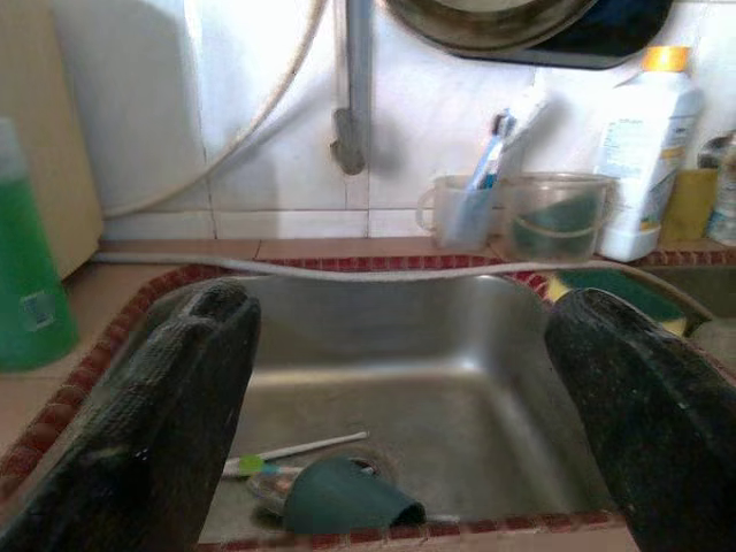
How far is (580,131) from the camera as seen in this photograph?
559 mm

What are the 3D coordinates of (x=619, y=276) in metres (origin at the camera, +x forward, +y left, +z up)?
(0.429, -0.235, -0.002)

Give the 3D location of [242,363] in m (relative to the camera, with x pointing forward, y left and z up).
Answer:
(0.093, 0.025, -0.018)

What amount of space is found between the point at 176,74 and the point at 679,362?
21.09 inches

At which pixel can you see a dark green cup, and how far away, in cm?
[342, 499], 34.1 cm

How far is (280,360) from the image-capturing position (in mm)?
540

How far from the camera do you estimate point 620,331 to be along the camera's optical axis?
0.264 ft

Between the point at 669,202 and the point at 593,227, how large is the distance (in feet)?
0.560

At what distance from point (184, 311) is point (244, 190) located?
1.598 ft

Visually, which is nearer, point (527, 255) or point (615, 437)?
point (615, 437)

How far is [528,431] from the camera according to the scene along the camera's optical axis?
1.541ft

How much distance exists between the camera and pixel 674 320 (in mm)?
368

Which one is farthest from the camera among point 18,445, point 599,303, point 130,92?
point 130,92

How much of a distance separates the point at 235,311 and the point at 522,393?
463 mm

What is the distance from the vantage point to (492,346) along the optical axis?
536 mm

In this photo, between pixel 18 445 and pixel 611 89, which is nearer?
pixel 18 445

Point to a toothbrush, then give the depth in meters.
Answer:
(301, 450), 0.472 meters

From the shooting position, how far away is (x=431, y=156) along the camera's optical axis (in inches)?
21.73

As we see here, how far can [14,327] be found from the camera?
316 millimetres
